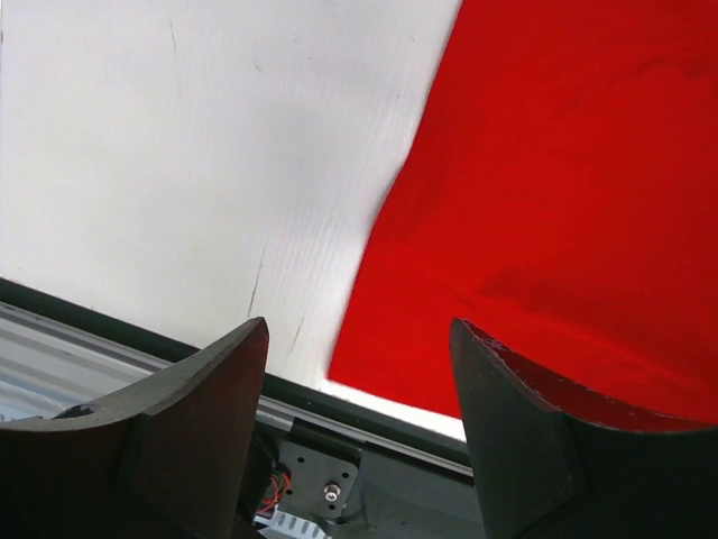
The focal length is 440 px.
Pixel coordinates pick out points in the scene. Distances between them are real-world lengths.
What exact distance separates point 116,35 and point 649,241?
0.370m

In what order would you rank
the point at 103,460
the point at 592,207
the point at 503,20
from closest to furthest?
the point at 103,460 → the point at 503,20 → the point at 592,207

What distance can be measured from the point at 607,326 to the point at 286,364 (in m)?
0.241

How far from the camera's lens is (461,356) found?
0.135 meters

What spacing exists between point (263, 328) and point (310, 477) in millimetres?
287

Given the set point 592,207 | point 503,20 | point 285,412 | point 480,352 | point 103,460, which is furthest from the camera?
point 285,412

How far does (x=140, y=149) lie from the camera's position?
305mm

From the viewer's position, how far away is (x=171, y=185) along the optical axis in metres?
0.312

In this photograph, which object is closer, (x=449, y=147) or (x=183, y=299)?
(x=449, y=147)

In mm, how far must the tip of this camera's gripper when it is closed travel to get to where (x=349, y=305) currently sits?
179

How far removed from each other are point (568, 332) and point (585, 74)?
168 millimetres

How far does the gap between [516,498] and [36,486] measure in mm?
80

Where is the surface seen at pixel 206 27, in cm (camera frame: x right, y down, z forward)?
(-9.7, -15.6, 27.2)

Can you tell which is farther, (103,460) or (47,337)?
(47,337)

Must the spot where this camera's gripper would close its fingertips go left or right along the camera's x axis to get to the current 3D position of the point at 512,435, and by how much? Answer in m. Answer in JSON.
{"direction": "right", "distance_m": 0.032}

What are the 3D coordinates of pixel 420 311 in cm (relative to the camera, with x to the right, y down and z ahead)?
(4.3, 2.6, 32.2)

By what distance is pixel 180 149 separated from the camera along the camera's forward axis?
0.991 feet

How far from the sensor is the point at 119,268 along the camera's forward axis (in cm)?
34.1

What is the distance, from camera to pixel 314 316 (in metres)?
0.335

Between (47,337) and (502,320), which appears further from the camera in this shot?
(47,337)

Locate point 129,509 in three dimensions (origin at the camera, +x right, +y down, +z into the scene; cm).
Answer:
(-3.5, 3.5, 6.5)

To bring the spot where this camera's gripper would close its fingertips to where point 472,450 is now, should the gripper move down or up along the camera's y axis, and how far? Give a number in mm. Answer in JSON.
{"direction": "down", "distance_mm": 31}

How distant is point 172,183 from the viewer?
0.311 meters

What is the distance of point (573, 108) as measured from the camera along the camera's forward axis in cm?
26.4

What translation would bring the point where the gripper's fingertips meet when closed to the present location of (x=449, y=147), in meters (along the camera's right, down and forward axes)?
(0.057, -0.099, 0.131)

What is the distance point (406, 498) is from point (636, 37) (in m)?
0.376

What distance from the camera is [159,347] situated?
0.363 m
